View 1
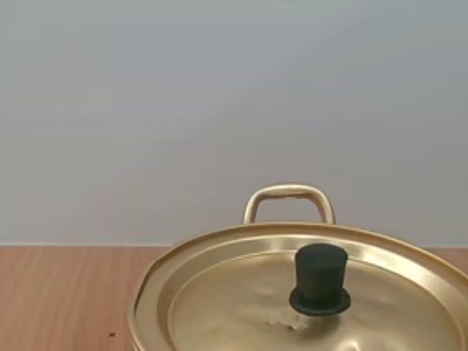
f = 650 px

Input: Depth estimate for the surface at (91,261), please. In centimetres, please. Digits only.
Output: 46.4
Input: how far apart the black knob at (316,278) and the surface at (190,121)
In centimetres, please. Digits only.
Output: 20.9
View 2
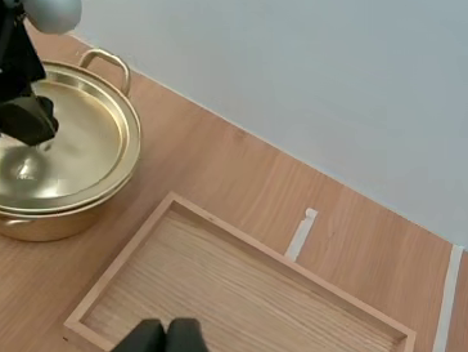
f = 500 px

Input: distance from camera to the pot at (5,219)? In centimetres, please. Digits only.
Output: 36.0
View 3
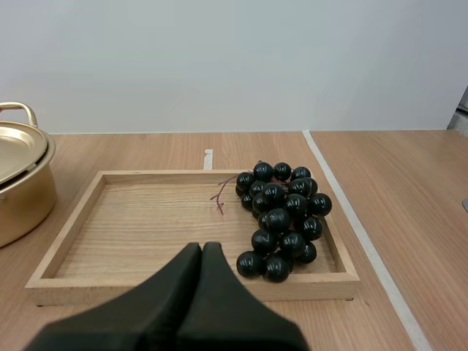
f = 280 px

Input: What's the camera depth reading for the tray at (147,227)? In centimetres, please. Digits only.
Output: 28.7
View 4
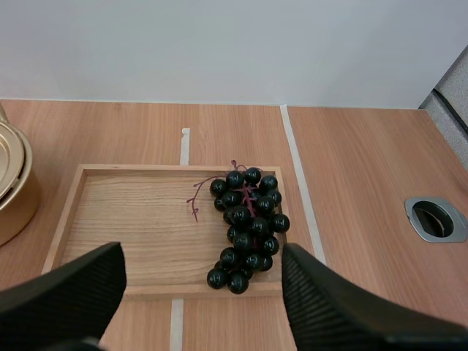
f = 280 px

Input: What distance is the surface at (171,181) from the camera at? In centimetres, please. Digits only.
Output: 36.8
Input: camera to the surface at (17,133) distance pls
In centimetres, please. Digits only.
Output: 31.4
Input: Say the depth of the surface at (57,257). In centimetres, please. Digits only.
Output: 29.0
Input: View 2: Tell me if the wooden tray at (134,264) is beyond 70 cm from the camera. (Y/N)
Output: N
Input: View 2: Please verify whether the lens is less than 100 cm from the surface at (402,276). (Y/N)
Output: Y
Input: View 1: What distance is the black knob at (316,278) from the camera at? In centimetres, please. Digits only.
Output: 27.4
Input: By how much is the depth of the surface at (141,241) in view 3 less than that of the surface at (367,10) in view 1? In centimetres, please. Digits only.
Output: 16.1
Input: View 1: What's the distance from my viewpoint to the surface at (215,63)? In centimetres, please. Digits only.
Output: 44.2
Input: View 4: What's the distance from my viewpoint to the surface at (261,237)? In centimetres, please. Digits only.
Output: 28.8
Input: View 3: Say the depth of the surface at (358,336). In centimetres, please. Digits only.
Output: 21.0
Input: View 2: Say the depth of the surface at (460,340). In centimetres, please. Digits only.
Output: 47.4
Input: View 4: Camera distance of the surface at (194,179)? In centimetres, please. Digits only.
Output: 37.4
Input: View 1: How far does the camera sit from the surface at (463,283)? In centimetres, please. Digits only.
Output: 31.1
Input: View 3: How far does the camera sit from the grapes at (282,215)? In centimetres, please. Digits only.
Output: 23.1
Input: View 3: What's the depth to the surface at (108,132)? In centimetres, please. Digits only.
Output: 47.2
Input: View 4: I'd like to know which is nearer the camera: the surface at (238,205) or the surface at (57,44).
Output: surface at (238,205)
